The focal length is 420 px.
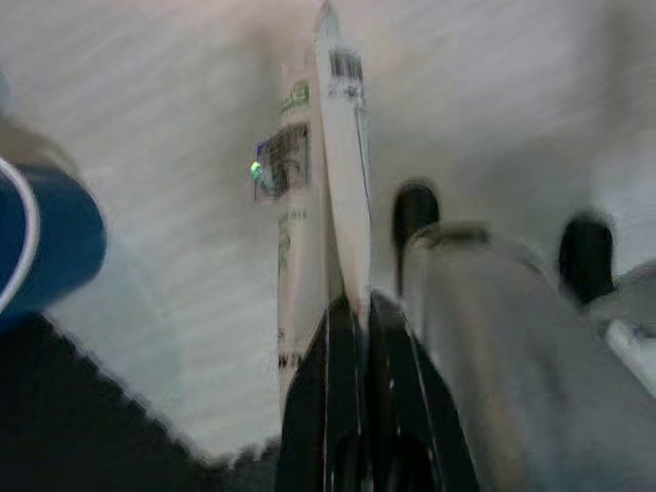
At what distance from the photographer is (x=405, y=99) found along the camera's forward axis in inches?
23.33

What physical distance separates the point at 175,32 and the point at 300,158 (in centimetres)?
55.3

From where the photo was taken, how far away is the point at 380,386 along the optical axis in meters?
0.079

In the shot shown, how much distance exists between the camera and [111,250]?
0.654m

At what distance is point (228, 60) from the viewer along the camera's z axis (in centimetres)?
57.3

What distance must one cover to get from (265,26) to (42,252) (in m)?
0.403

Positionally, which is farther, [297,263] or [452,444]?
[297,263]

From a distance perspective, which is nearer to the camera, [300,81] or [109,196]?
[300,81]

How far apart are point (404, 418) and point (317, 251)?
55mm

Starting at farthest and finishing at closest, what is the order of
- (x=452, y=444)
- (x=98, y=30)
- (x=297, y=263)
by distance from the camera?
(x=98, y=30), (x=297, y=263), (x=452, y=444)

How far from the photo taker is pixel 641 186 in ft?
1.932

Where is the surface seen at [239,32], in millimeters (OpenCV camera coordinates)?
(-125, -288, 564)

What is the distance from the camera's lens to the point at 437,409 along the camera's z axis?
0.073 metres

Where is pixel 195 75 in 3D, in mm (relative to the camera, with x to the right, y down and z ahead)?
(-190, -237, 582)

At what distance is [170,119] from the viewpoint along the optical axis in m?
0.600

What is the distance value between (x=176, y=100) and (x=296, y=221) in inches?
21.57

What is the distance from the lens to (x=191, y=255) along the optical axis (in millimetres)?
644

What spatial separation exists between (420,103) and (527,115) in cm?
15.1

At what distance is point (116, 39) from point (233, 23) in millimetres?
170

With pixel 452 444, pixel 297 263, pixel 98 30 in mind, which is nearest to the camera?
pixel 452 444

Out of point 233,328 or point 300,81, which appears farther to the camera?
point 233,328

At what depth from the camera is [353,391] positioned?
0.247 feet

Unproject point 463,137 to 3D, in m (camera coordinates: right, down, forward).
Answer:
(0.190, -0.153, 0.598)
